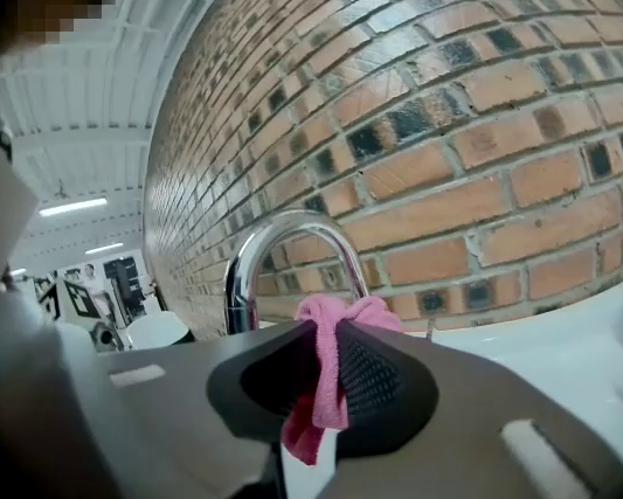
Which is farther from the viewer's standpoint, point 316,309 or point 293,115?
point 293,115

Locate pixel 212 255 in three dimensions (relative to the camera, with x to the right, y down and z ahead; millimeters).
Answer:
(-361, 25, 609)

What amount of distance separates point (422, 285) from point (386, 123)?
0.225 m

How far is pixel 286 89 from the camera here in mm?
256

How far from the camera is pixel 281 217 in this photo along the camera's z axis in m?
0.133

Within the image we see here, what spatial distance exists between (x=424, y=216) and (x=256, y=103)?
40.0 cm

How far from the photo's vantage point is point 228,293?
10.9 cm

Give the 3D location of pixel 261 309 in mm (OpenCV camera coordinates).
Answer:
(-142, 168, 485)

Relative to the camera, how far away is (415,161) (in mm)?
180

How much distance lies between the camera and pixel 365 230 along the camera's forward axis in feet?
0.806

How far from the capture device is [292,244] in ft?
1.116

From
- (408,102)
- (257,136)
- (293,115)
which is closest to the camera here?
(408,102)

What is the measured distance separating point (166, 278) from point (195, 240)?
1.544 metres

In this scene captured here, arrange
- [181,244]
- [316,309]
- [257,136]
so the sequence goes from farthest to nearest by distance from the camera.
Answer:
1. [181,244]
2. [257,136]
3. [316,309]

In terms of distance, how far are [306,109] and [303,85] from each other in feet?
0.165

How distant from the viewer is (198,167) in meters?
0.544

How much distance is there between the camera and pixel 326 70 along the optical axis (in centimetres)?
20.4

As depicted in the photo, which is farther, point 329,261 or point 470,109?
point 329,261

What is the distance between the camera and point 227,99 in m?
0.367

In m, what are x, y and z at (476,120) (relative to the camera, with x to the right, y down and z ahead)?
(0.186, -0.144, 0.121)

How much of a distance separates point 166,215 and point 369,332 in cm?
140.9

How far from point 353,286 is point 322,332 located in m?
0.095

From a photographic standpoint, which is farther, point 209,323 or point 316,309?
point 209,323
